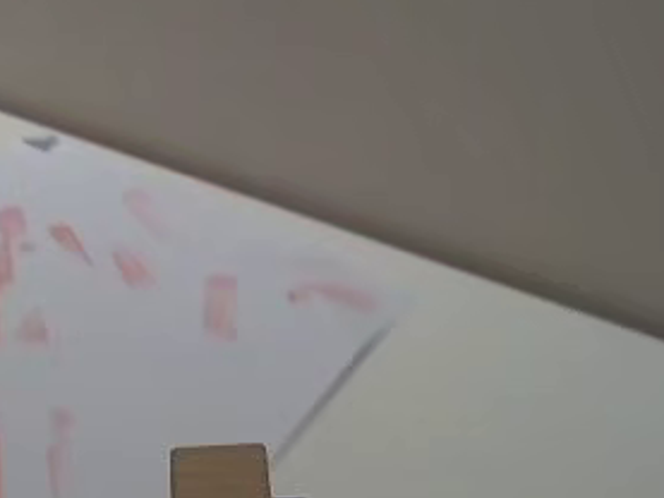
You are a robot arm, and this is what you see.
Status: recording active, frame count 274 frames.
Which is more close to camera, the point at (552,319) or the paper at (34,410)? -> Closer: the paper at (34,410)
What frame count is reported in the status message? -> 274 frames
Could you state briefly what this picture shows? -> The picture shows a blurry view of a pale sheet with reddish marks on a light surface, with a brown block-like shape at the bottom and a grey-brown area above.
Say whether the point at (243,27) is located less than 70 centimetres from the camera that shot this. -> Yep
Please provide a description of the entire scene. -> A pale sheet resembling paper, marked with faint reddish smudges, lies on an off-white surface. A plain grey-brown area fills the upper part of the view, bounded by a diagonal edge. A brown, block-like shape is partly visible at the bottom edge.
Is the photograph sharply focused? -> No, the photograph is rather blurry.
